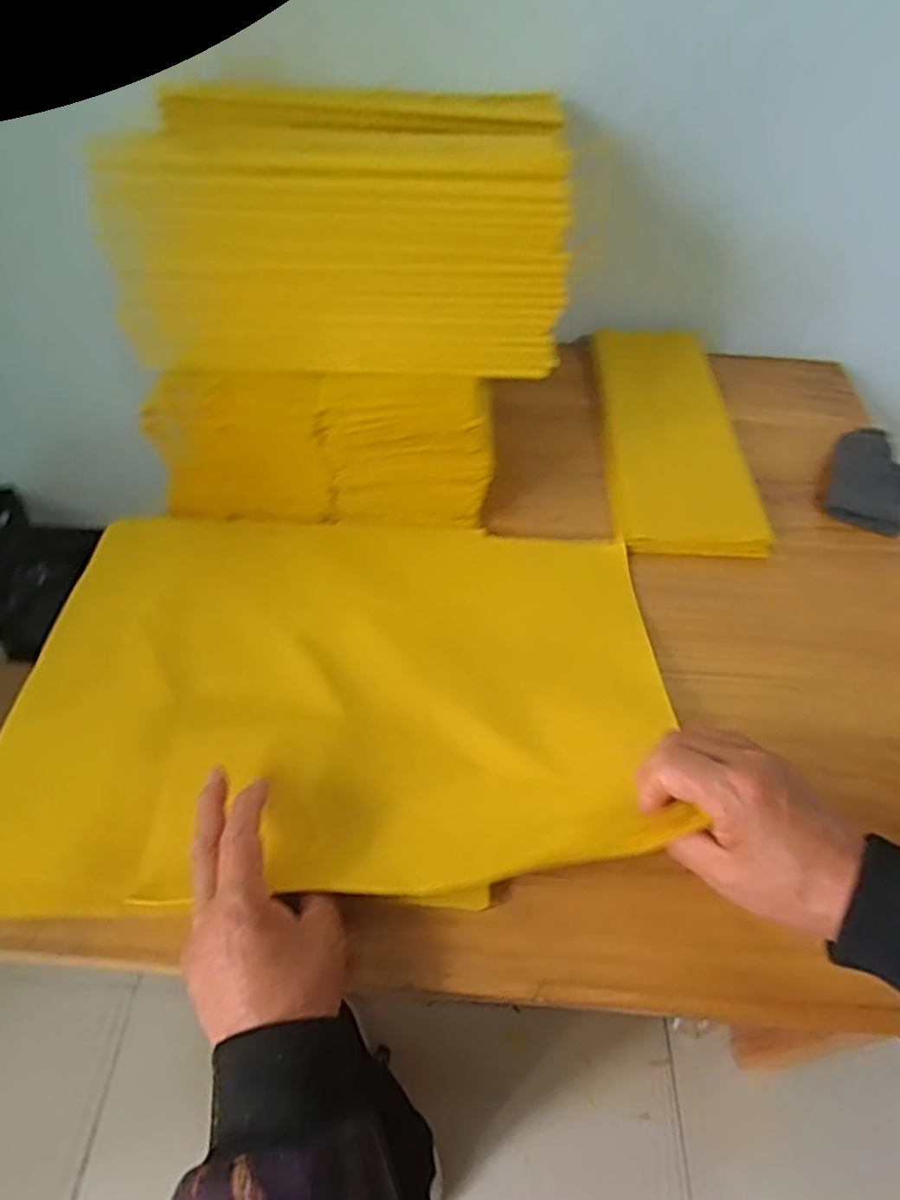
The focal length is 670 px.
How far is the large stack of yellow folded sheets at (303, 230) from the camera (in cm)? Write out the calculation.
Endpoints: (95, 215), (570, 224)
Physical span ~ 36.5 cm
Span in pixels = sqrt((570 - 95)**2 + (224 - 215)**2) = 475 px
Distance from the camera = focal length * physical span / span in pixels = 670 * 36.5 / 475 = 51.5 cm
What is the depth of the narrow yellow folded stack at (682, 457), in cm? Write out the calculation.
Endpoints: (669, 332), (695, 556)
Physical span ~ 22.0 cm
Span in pixels = sqrt((695 - 669)**2 + (556 - 332)**2) = 226 px
Distance from the camera = focal length * physical span / span in pixels = 670 * 22.0 / 226 = 65.2 cm
